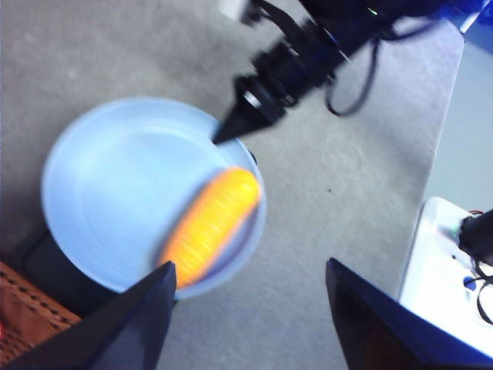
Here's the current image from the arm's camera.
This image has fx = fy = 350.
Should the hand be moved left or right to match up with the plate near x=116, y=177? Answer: left
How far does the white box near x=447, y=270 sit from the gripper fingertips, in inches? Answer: about 17.0 in
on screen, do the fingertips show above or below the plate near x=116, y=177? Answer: below
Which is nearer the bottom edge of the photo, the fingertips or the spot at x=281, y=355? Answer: the spot at x=281, y=355
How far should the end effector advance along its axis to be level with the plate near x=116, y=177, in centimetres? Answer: about 25.0 cm
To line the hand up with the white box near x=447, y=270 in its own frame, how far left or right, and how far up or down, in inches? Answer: 10.0 in to the right and 7.7 in down
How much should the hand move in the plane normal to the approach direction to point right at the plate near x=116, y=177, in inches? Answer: 5.8 in to the left and 2.1 in down
